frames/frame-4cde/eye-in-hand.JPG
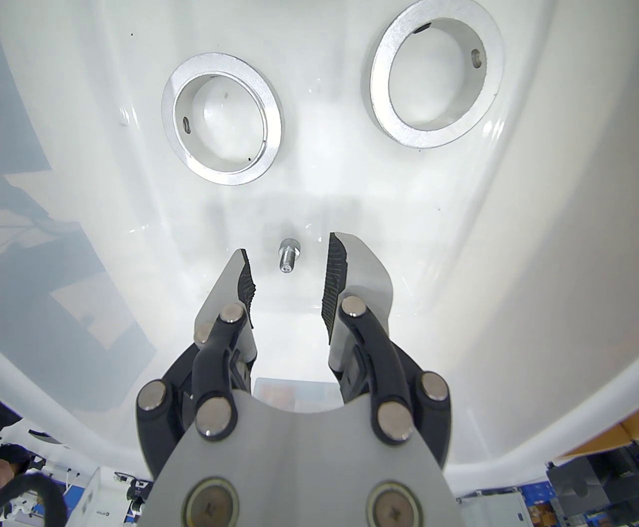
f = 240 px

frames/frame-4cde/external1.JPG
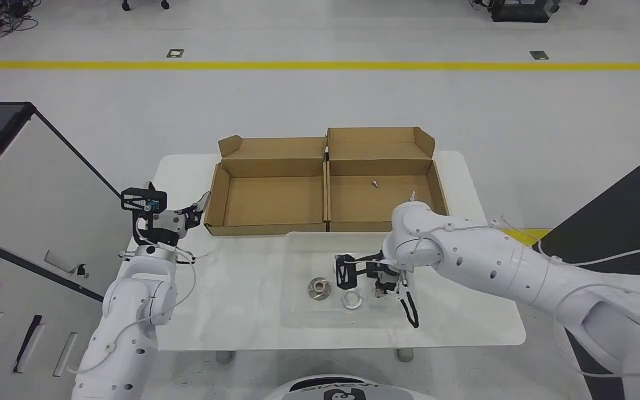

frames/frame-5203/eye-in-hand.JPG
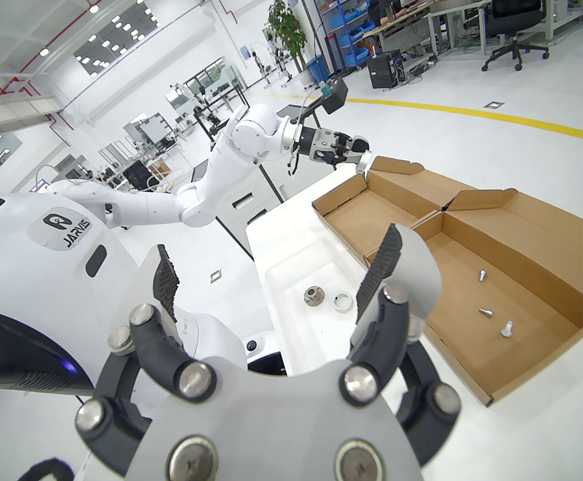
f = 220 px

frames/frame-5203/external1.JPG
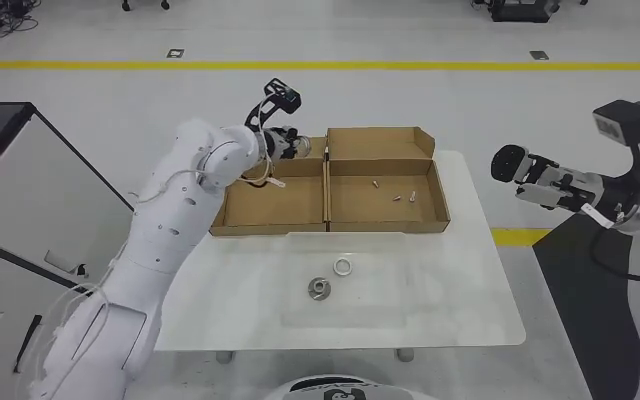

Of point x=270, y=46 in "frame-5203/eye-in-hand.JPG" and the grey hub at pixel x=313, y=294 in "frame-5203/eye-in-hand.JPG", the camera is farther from point x=270, y=46 in "frame-5203/eye-in-hand.JPG".
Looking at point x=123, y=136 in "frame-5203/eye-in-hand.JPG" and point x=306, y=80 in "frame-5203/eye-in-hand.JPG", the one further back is point x=123, y=136 in "frame-5203/eye-in-hand.JPG".
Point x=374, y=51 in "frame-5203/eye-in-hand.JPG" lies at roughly 134.3 inches from the camera.
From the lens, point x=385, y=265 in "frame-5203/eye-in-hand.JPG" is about 3.5 inches away.
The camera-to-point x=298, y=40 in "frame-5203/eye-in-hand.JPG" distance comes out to 155.0 inches.
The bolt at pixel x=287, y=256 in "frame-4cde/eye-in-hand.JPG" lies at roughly 5.4 inches from the camera.
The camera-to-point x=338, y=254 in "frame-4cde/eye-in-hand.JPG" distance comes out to 4.3 inches.
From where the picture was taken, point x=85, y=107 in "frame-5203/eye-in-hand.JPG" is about 201.8 inches away.
